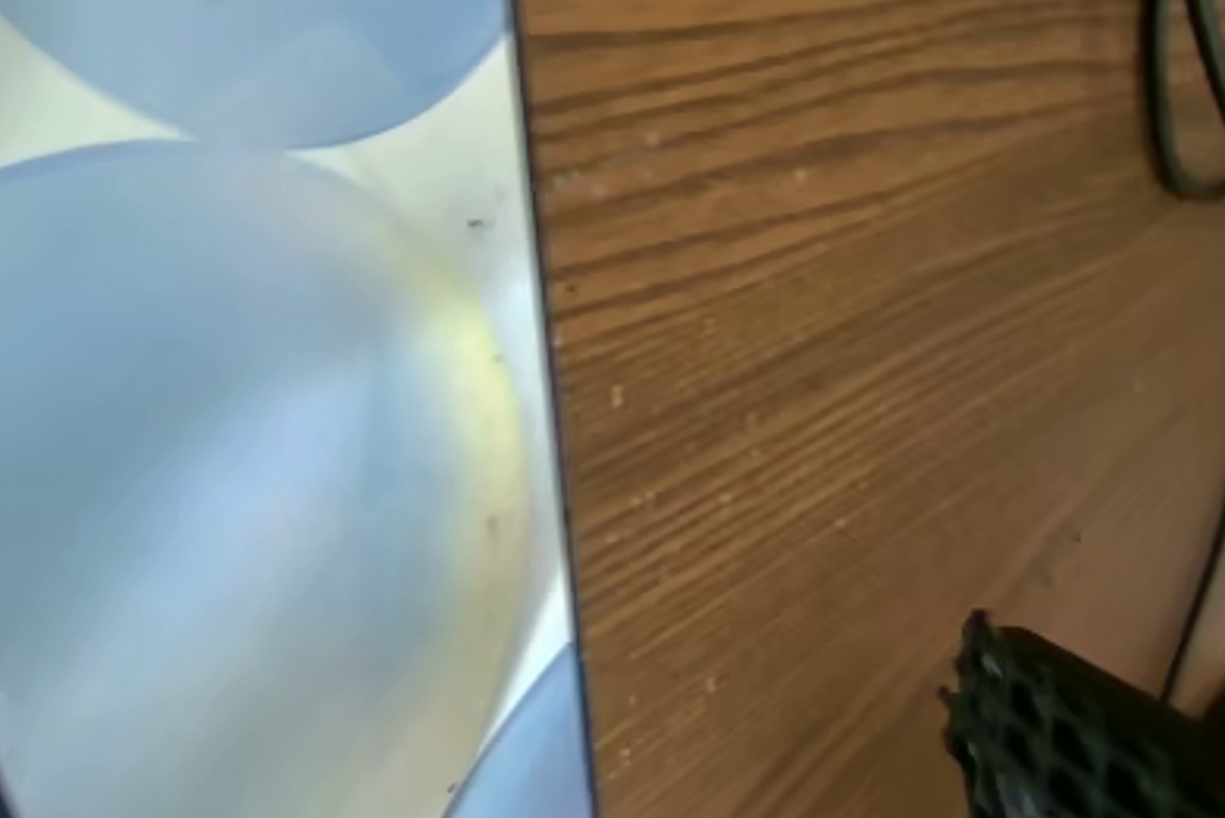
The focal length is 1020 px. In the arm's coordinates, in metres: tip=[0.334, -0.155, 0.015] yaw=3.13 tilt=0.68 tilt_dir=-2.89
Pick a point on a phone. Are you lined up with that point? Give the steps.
Phone: at (108, 148)
Going straight down, the gripper lands at: (349, 566)
Error right in the image ≈ -0.022 m
Error up in the image ≈ 0.047 m
Image right, in the arm's axes = (cos(yaw), sin(yaw)) = (cos(3.13), sin(3.13)) = (-1.000, 0.012)
Image up, in the arm's axes = (-sin(yaw), cos(yaw)) = (-0.012, -1.000)
Move = error right × image right + error up × image up = -0.022 × (-1.000, 0.012) + 0.047 × (-0.012, -1.000) = (0.021, -0.047) m
Target = tip + move = (0.334, -0.155) + (0.021, -0.047) = (0.355, -0.202) m
Distance to move = √(0.021² + (-0.047)²) = 0.051 m
Lined up (within 0.02 m)? 0.051 ≥ 0.02, so no
